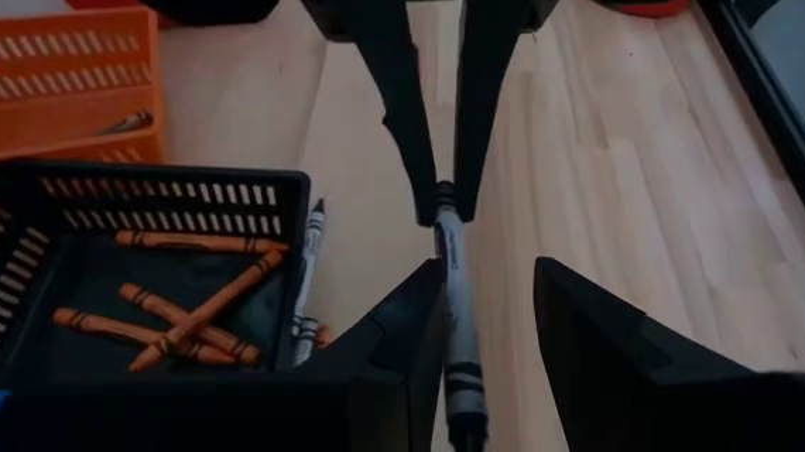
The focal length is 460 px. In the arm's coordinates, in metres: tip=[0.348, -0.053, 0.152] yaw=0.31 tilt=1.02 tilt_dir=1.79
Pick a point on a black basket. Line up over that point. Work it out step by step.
Black basket: at (64, 204)
Going straight down, the gripper lands at: (419, 419)
Offset right in the image ≈ -0.198 m
Offset up in the image ≈ 0.091 m
Image right, in the arm's axes = (cos(yaw), sin(yaw)) = (cos(0.31), sin(0.31)) = (0.952, 0.305)
Image up, in the arm's axes = (-sin(yaw), cos(yaw)) = (-0.305, 0.952)
Move = offset right × image right + offset up × image up = -0.198 × (0.952, 0.305) + 0.091 × (-0.305, 0.952) = (-0.216, 0.026) m
Goal = tip + move = (0.348, -0.053) + (-0.216, 0.026) = (0.132, -0.027) m
Length of the move = √((-0.216)² + 0.026²) = 0.218 m
Already lined up (within 0.02 m)? 0.218 ≥ 0.02, so no
